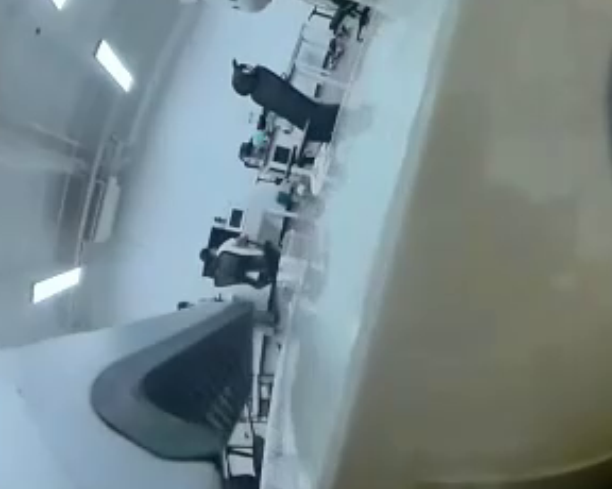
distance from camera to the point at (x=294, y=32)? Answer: 5.04m
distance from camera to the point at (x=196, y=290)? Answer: 5.80m
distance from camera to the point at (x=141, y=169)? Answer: 5.36m
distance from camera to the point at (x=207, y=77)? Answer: 5.15m
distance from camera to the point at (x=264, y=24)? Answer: 4.96m
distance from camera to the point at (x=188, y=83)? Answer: 5.15m
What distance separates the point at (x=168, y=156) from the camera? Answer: 5.37m
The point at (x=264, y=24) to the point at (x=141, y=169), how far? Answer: 3.16m
